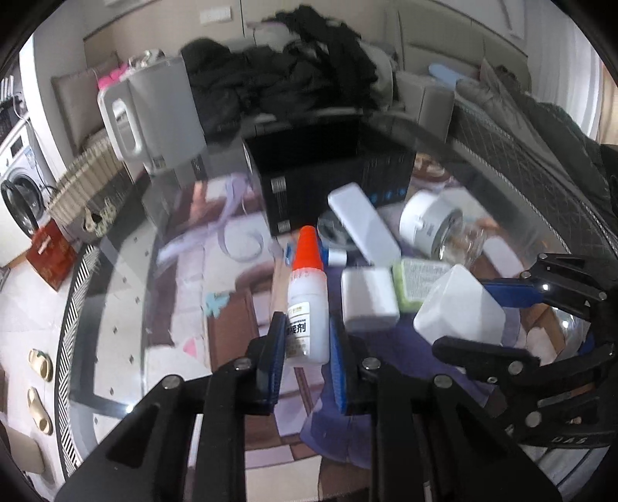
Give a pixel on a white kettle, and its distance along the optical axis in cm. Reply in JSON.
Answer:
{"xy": [155, 116], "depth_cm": 29.8}

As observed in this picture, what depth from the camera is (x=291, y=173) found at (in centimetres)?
19.5

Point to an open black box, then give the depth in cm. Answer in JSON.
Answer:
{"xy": [328, 182], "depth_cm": 21.6}

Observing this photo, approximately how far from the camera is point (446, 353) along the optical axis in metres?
0.107

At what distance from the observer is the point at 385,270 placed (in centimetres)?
18.3

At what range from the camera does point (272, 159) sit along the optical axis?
29.0 cm

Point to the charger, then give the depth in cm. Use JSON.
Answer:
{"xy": [460, 309], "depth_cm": 11.8}

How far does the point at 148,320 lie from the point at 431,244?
27.0cm

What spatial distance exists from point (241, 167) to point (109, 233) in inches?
9.57

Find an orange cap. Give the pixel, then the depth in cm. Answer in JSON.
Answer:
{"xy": [308, 253], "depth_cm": 14.4}

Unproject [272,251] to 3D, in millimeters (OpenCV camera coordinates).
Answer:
(-34, -5, 234)

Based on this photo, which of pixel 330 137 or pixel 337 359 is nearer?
pixel 337 359

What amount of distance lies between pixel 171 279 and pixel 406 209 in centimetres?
24.0

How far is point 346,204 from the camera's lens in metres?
0.209

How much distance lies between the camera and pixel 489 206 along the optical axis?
28.2cm

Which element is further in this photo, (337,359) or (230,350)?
(230,350)

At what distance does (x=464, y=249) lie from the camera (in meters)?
0.172

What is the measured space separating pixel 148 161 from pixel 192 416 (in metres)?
0.464

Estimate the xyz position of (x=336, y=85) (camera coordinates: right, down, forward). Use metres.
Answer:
(0.113, -0.662, 0.742)

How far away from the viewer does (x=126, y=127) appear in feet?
1.015

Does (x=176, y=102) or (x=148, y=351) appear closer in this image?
(x=148, y=351)
